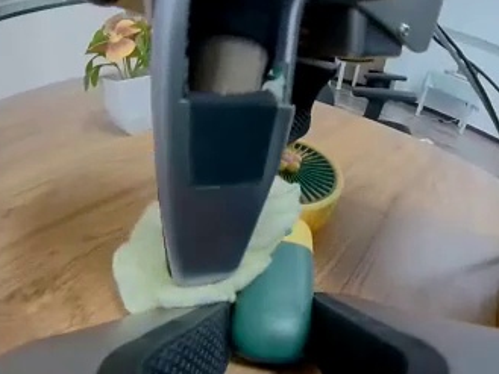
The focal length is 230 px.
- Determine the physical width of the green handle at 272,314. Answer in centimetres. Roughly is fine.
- 3 cm
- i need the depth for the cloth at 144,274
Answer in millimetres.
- 96 mm
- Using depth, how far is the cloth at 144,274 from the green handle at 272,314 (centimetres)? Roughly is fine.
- 6 cm
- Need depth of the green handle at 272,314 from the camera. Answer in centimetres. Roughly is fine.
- 8 cm
